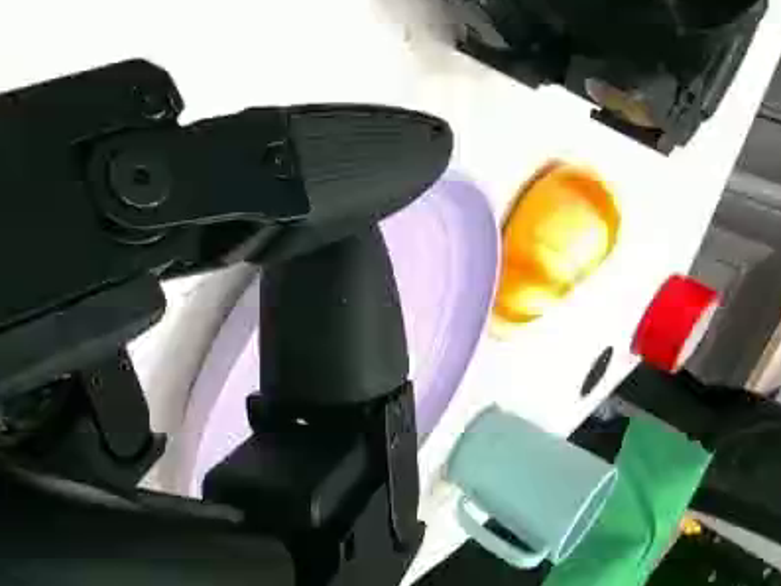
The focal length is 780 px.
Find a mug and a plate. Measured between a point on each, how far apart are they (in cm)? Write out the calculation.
Mug: at (522, 490), depth ≈ 52.1 cm
Plate: at (461, 282), depth ≈ 38.3 cm
Offset across the image ≈ 14.2 cm
Depth offset = 52.1 - 38.3 = 13.8 cm
Straight-line distance = √(offset across the image² + depth offset²) = √(14.2² + 13.8²) = 19.8 cm
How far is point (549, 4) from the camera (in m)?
0.254
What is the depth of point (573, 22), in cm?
25.1
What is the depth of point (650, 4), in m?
0.238
